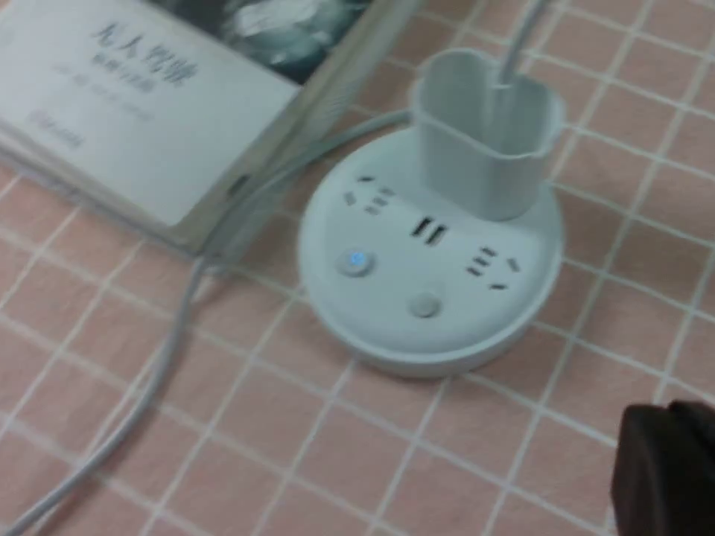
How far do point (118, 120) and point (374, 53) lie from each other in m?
0.159

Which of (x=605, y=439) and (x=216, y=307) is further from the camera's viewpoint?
(x=216, y=307)

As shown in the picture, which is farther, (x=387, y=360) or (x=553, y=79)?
(x=553, y=79)

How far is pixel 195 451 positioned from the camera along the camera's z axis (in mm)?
338

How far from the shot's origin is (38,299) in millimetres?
386

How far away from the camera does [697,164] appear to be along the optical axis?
375 millimetres

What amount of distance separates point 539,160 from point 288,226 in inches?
6.07

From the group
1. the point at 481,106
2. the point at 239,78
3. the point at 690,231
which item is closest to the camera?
the point at 481,106

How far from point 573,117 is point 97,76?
0.275 m

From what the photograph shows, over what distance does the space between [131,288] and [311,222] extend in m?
0.108

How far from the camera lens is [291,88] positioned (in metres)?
0.387

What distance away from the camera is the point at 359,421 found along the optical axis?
335mm

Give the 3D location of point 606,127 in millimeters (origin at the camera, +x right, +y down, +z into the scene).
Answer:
(148, -84, 393)

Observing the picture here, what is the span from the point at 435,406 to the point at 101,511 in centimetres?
16.5

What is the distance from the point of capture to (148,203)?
0.356 metres

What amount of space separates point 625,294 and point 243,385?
204 millimetres

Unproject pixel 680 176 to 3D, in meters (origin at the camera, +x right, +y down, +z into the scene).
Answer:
(0.184, -0.052, 0.373)

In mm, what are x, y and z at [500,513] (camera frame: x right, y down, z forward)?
(66, 114, 307)

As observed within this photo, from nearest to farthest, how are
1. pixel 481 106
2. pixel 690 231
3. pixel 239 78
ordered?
pixel 481 106
pixel 690 231
pixel 239 78

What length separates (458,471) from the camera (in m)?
0.318

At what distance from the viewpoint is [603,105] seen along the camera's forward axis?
0.400 metres

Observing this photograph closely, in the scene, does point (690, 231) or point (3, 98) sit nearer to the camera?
point (690, 231)

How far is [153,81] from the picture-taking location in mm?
392
